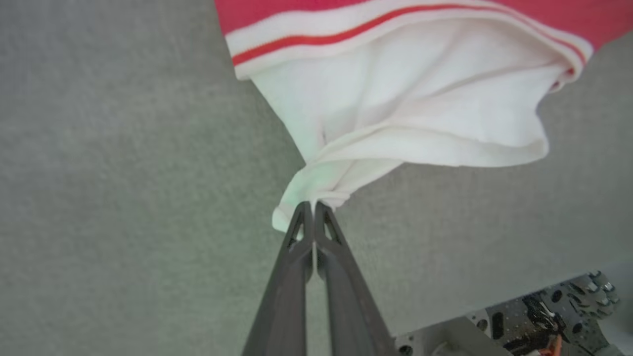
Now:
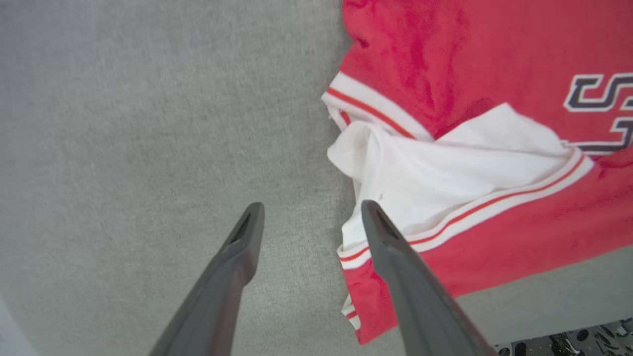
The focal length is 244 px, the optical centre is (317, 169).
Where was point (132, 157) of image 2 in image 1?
out of view
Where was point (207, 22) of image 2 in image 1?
out of view
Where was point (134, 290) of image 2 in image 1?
out of view
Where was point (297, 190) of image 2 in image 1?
[187, 95]
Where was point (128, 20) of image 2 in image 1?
out of view
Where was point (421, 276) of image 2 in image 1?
on the gripper
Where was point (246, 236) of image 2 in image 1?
on the gripper
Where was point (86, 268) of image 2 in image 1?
out of view
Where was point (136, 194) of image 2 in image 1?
out of view
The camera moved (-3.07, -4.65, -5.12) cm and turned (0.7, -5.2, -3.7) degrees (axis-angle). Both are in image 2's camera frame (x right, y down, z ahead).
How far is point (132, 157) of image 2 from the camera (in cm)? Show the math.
Match in image 1: out of view, so can't triangulate
Depth ≈ 16.1 cm
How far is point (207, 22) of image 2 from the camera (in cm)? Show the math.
Match in image 1: out of view, so can't triangulate
Depth ≈ 14.8 cm
